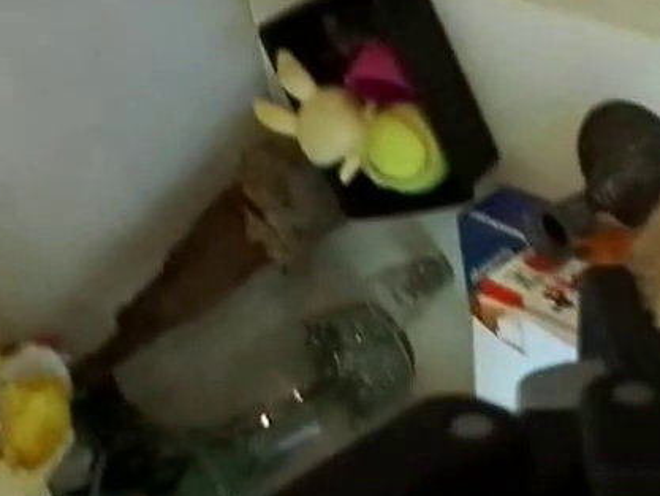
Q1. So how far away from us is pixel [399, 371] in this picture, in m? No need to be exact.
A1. Somewhere near 1.05 metres.

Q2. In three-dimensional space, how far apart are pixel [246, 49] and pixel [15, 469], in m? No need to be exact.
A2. I'd say 0.40 metres.

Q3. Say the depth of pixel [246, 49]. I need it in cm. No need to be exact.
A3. About 102 centimetres.

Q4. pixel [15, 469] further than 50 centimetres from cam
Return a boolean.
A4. true

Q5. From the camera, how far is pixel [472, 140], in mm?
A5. Depth: 815 millimetres.

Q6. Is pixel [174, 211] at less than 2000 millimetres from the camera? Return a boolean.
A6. true

